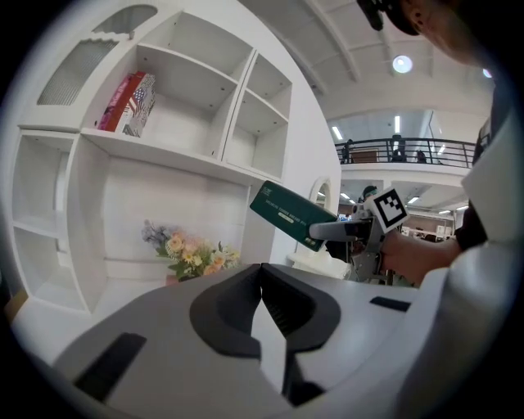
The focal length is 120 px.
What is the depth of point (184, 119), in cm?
44.1
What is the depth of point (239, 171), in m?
0.396
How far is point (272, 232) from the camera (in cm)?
56.0
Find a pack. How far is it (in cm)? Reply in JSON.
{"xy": [288, 214], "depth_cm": 22.6}
